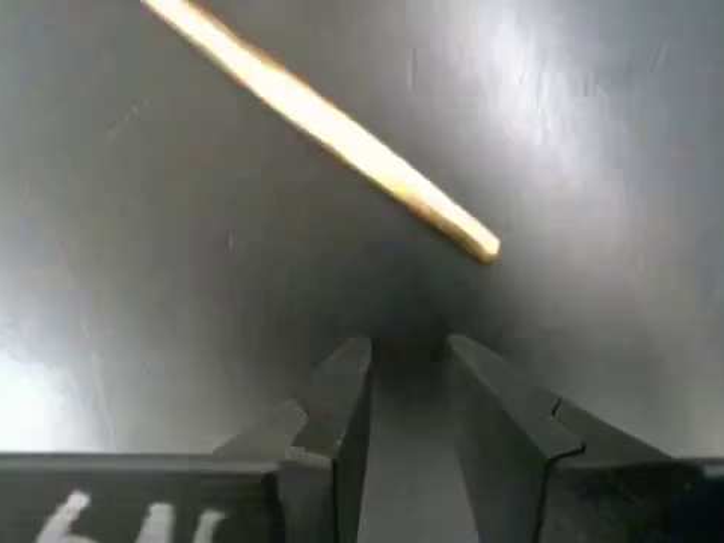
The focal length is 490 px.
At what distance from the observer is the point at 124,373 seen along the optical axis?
0.13 metres

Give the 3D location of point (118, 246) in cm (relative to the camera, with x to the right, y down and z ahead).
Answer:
(-6.3, -0.6, 12.5)

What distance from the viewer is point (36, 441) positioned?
0.436ft

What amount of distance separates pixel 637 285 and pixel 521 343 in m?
0.03

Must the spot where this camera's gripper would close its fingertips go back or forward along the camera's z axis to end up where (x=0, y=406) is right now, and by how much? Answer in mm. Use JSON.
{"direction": "forward", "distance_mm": 24}

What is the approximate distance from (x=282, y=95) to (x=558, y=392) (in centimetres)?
9.7

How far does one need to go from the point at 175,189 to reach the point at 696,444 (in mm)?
139

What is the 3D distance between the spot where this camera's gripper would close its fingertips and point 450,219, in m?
0.03

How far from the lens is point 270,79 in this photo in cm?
11.8

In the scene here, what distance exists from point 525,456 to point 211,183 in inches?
3.69

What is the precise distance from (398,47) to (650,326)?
0.09 m

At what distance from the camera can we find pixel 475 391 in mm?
85

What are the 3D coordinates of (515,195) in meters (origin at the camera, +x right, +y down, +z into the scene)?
(0.036, -0.018, 0.115)

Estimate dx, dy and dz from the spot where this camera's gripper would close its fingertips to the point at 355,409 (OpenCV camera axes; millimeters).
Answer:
(-11, 1, -39)

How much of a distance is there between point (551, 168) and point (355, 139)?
0.151 feet

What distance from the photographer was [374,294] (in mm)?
119

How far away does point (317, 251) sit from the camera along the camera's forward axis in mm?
120

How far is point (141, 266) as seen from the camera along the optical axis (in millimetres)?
125

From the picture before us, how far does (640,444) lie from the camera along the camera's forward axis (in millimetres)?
62

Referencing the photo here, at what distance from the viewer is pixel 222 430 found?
4.97 inches

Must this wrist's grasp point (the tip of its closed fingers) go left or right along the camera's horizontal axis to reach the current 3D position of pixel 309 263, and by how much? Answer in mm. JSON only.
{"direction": "left", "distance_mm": 23}

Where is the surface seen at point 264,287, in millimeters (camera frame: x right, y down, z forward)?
(-24, 4, 124)
